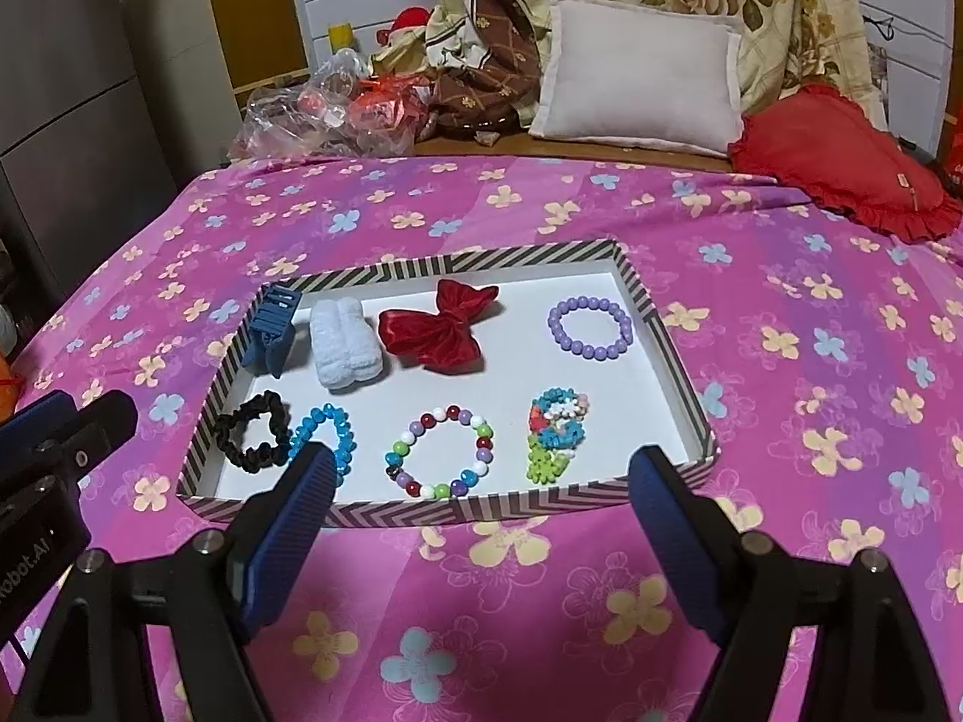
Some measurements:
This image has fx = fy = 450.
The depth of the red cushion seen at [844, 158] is 460 mm.
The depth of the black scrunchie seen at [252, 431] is 305 mm.
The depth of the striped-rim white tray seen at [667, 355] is 284 mm.
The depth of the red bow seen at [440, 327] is 334 mm.
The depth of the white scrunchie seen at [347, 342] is 314 mm.
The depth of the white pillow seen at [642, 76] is 698 mm.
